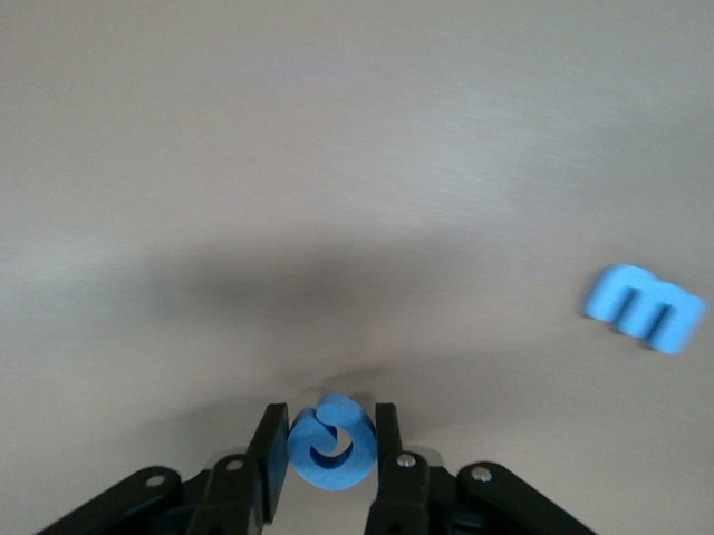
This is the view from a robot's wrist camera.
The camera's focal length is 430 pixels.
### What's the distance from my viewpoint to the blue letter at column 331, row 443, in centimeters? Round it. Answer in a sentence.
The camera is separated from the blue letter at column 331, row 443 by 15 centimeters.

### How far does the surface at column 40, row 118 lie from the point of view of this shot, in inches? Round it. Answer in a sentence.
Measured from the camera, the surface at column 40, row 118 is 7 inches away.

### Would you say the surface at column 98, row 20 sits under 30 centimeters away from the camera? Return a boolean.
True

